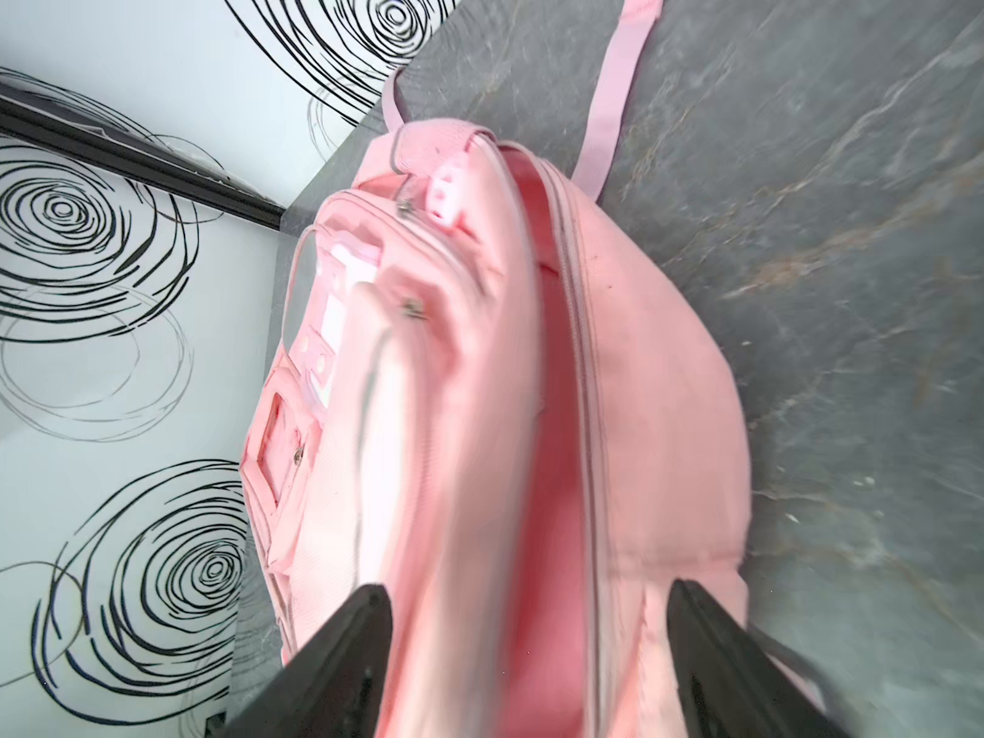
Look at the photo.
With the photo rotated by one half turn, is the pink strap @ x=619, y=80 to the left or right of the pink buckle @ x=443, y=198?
left
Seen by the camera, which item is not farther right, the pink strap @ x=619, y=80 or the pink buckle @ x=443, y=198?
the pink buckle
